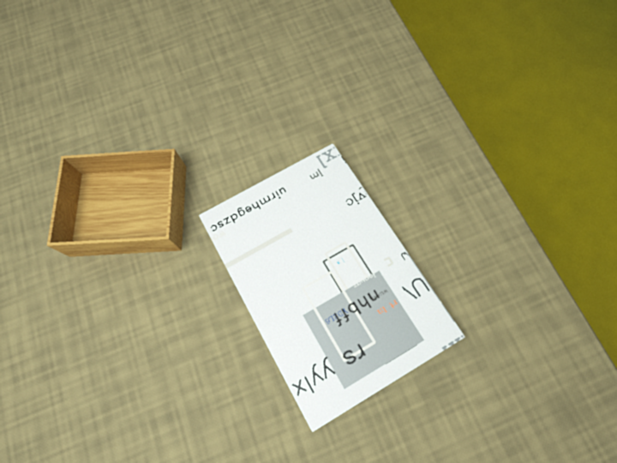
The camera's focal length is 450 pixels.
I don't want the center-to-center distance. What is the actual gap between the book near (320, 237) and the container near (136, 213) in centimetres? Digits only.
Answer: 1.6
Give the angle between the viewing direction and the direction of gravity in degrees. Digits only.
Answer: 19
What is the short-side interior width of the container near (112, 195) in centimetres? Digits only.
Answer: 7.1
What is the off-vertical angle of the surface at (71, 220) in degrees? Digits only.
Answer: 2
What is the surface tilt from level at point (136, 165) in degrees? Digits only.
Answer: 89
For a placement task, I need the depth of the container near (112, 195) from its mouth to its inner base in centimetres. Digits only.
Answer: 2.8
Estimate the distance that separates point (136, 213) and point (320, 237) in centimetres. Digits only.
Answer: 15.4
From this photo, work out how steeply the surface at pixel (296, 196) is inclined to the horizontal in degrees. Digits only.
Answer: 0
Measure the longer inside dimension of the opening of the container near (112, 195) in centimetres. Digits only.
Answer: 8.8
